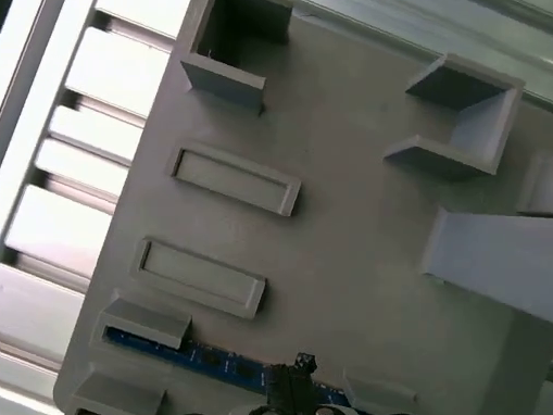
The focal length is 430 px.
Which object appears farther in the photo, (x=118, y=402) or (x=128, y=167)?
(x=128, y=167)

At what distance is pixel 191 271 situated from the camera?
0.19 meters

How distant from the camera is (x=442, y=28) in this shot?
0.678 ft

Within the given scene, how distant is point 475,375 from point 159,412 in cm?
14.9

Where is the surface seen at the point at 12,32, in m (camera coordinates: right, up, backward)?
(-0.123, 0.081, -0.193)

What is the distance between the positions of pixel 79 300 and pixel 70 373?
0.03 meters

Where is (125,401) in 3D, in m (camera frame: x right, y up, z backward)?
(-0.064, -0.082, -0.179)

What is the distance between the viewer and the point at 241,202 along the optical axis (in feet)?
0.64

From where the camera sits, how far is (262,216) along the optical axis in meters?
0.20

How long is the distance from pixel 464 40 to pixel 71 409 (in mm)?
240

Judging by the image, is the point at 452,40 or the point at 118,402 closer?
the point at 118,402

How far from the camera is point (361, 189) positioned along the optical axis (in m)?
0.20

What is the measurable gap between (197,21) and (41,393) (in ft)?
0.60

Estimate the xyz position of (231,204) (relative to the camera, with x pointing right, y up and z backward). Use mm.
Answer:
(-20, 1, -195)

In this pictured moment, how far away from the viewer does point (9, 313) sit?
19.7cm

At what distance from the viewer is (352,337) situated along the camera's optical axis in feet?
0.66

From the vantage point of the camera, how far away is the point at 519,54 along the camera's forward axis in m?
0.21

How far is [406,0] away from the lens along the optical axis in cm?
20.5

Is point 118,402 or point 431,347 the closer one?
point 118,402

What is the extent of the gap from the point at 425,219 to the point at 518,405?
0.10 meters

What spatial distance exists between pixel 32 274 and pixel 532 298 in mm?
203
